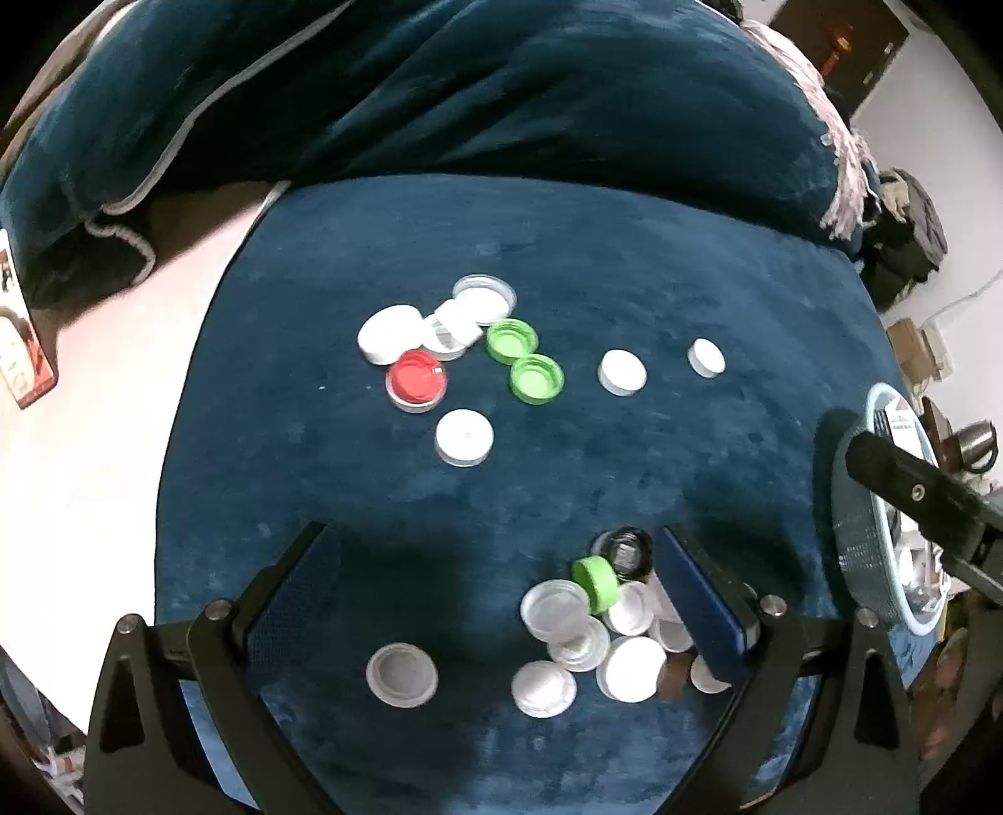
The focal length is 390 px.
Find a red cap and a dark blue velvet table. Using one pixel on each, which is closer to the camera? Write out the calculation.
Red cap: pixel (417, 381), depth ≈ 21.3 cm
Dark blue velvet table: pixel (627, 264), depth ≈ 33.1 cm
Depths: 21.3 < 33.1
Answer: red cap
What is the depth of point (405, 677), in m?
0.152
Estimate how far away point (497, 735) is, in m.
0.152
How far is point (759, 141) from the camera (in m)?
0.322
